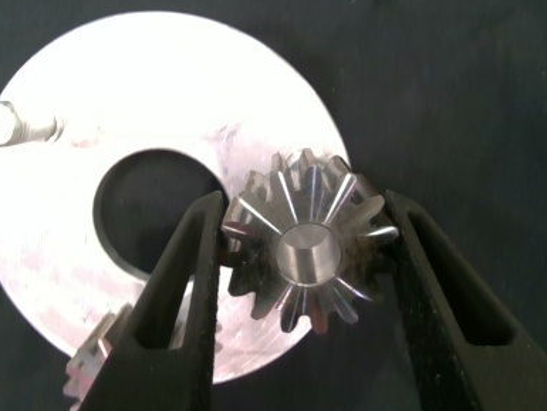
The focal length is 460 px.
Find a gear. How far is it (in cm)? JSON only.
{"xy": [307, 226], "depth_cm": 10.5}
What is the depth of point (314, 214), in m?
0.11
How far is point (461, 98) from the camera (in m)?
0.16
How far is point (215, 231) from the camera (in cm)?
10.4
